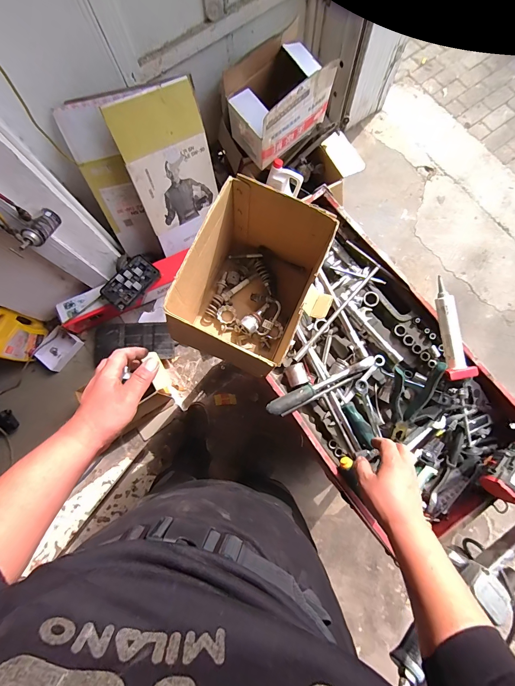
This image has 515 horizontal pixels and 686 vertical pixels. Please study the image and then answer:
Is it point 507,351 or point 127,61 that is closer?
point 127,61

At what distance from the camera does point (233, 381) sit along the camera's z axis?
4.704 ft

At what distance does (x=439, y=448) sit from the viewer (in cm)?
63.7

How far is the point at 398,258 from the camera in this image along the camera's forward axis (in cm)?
151.6

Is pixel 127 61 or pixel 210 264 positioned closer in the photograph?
pixel 210 264

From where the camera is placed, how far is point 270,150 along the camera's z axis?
124.0cm

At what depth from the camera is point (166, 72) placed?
1138mm

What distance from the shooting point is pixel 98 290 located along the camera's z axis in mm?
1346

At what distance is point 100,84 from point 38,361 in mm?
1139

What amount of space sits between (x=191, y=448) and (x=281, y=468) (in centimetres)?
40.6

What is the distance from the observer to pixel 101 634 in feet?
0.656

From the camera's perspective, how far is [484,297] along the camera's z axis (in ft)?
4.754

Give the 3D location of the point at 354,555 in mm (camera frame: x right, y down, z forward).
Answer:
(400, 879, 1278)

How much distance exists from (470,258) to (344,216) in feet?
3.753

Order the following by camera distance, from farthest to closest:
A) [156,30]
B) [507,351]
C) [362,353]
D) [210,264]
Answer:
[507,351]
[156,30]
[362,353]
[210,264]

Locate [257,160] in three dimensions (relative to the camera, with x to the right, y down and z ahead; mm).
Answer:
(1, -772, 1305)

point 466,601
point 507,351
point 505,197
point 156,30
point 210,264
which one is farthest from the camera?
point 505,197

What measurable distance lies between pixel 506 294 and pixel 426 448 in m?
1.230

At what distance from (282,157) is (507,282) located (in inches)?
47.01

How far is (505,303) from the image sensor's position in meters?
1.439

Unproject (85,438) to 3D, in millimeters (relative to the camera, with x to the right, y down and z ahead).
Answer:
(-208, 116, 373)

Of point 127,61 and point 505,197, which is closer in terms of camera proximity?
point 127,61

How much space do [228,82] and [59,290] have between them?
1059 millimetres
